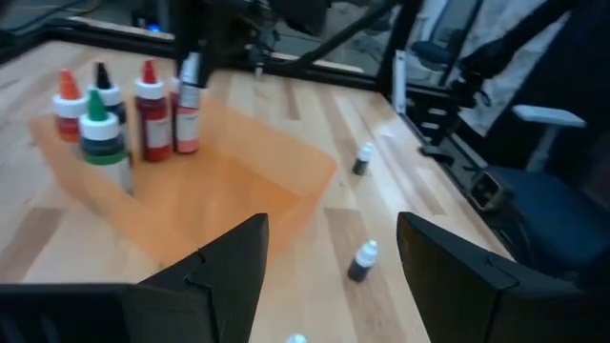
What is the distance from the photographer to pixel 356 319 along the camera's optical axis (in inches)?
10.77

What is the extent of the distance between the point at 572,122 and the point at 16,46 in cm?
166.5

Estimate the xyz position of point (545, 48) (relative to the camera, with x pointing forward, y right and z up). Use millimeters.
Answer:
(2070, 1619, 860)

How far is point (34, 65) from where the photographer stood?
0.53m

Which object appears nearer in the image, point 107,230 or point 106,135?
point 106,135

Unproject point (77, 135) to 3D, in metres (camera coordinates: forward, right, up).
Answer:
(0.287, -0.216, 0.037)

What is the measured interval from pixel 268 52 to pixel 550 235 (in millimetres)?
1005

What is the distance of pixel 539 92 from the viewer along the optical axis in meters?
2.04

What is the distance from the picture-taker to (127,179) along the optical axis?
303mm

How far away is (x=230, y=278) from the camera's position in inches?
2.74

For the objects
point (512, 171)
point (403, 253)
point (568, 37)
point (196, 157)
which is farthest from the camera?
point (568, 37)

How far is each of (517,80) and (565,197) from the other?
1.51 meters

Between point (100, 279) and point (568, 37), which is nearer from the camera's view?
point (100, 279)

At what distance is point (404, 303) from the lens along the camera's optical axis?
29.8 centimetres

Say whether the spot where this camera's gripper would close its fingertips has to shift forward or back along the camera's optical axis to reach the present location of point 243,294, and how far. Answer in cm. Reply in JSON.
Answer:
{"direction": "back", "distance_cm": 3.1}

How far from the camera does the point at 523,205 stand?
1074 mm

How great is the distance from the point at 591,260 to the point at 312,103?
37.32 inches

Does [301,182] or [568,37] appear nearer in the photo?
[301,182]

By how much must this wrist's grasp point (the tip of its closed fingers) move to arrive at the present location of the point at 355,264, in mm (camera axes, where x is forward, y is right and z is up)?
(189, 36, -68)

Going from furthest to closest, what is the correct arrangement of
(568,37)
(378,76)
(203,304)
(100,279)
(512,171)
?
(568,37)
(512,171)
(378,76)
(100,279)
(203,304)

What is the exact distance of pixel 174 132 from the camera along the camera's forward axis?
39.5 centimetres

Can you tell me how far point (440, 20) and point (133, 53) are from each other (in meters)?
3.71

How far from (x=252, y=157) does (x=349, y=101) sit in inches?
14.76

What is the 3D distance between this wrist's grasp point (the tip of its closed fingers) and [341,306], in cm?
20.0

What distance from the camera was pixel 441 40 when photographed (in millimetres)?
3541

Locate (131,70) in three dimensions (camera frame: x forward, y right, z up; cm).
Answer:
(59.4, -34.2, 20.2)

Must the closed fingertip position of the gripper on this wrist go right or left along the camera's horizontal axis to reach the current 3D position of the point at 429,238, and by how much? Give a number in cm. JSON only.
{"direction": "right", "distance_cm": 2.3}
